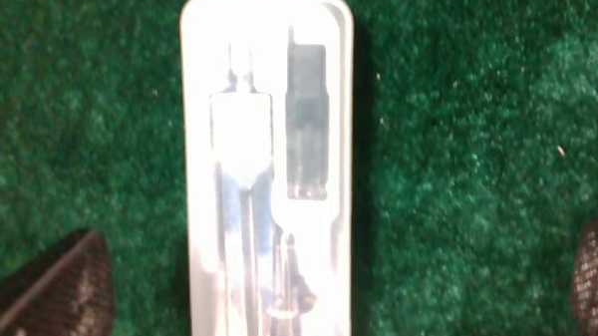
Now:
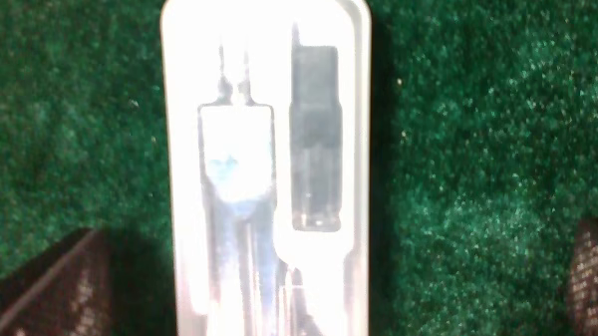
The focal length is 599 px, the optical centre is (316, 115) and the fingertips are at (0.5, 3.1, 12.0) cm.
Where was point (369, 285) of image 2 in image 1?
[352, 248]
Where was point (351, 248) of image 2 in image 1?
[336, 215]
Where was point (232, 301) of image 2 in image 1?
[236, 261]
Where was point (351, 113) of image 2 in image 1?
[336, 101]
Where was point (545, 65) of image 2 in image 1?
[499, 63]
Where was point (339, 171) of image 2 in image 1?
[326, 149]
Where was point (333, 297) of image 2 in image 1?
[321, 256]
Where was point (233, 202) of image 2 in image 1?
[238, 174]
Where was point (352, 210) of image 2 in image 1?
[337, 183]
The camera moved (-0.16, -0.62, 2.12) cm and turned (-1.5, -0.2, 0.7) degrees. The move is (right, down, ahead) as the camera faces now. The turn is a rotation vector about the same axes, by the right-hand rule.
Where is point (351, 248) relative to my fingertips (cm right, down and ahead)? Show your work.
Same point in image 1: (336, 215)
Lens distortion: small
Without the rotation = (336, 215) rotated by (1.5, 0.2, -0.7) degrees = (339, 199)
Disparity in y = 199 - 248 = -49 px
Pixels from centre = 199 - 115 = 84 px
Depth = (focal length * move down - pixels from centre * move ahead) / disparity = (599 * (-0.62) - 84 * 2.12) / (-49) = (-371.38 - 178.08) / (-49) = -549.46 / (-49) = 11.2 cm
Right of the camera = (x - centre x) * depth / focal length = (351 - 316) * 11.2 / 599 = 0.7 cm
Down from the camera = (y - centre y) * depth / focal length = (248 - 115) * 11.2 / 599 = 2.5 cm
Offset = (right, down, depth) - fingertips = (0.7, 2.5, 11.2) - (0.5, 3.1, 12.0) = (0.2, -0.6, -0.8) cm
Would the fingertips close on that exact spot? yes
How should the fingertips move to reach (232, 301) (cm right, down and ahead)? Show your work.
Same point in image 1: (236, 261)
Lens distortion: small
Without the rotation = (236, 261) rotated by (1.5, 0.2, -0.7) degrees = (240, 245)
Disparity in y = 245 - 301 = -56 px
Pixels from centre = 245 - 115 = 130 px
Depth = (focal length * move down - pixels from centre * move ahead) / disparity = (599 * (-0.62) - 130 * 2.12) / (-56) = (-371.38 - 275.6) / (-56) = -646.98 / (-56) = 11.6 cm
Right of the camera = (x - centre x) * depth / focal length = (232 - 316) * 11.6 / 599 = -1.6 cm
Down from the camera = (y - centre y) * depth / focal length = (301 - 115) * 11.6 / 599 = 3.6 cm
Offset = (right, down, depth) - fingertips = (-1.6, 3.6, 11.6) - (0.5, 3.1, 12.0) = (-2.1, 0.5, -0.4) cm
Would the fingertips close on that exact spot? maybe
